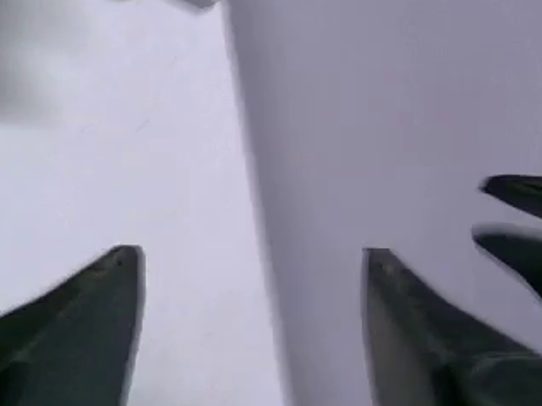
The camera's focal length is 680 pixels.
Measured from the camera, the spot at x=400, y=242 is 26.7 in away.
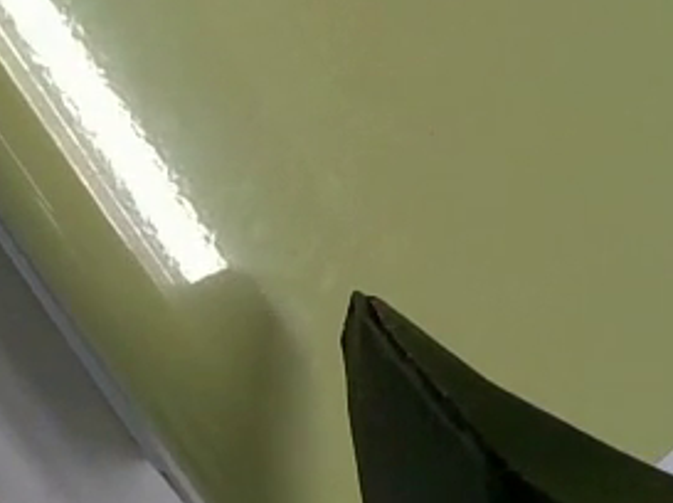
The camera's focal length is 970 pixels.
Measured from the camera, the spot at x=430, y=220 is 7.5 in away.
